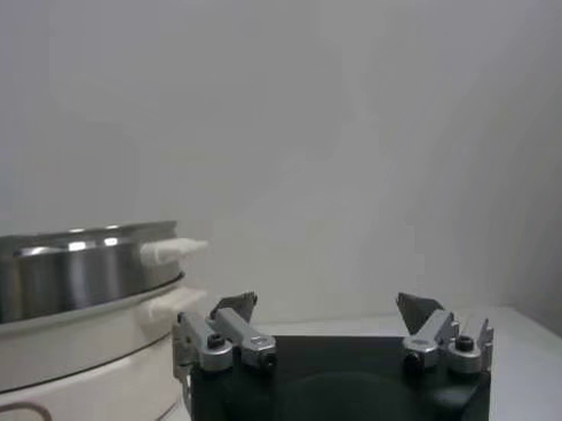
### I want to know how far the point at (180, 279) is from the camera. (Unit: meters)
Estimated at 0.480 m.

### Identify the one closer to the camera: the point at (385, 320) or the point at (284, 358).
The point at (284, 358).

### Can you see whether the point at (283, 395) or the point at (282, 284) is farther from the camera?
The point at (282, 284), by depth.

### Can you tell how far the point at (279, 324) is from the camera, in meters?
Somewhere near 0.745 m.

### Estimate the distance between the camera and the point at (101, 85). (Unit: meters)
Roughly 0.795 m.

